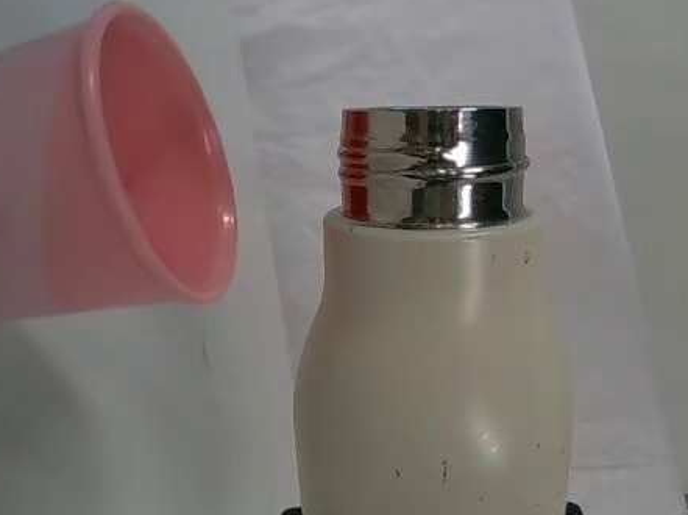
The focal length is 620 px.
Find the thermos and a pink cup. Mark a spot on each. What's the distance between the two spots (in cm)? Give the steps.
Thermos: pixel (434, 428), depth ≈ 11.8 cm
Pink cup: pixel (77, 177), depth ≈ 11.1 cm
Gap in the image plane ≈ 8.0 cm
Depth gap = 11.8 − 11.1 = 0.7 cm
Distance = √(gap in the image plane² + depth gap²) = √(8.0² + 0.7²) = 8.0 cm
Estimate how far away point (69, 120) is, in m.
0.109
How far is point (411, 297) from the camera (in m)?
0.115
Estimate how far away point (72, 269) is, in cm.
12.3
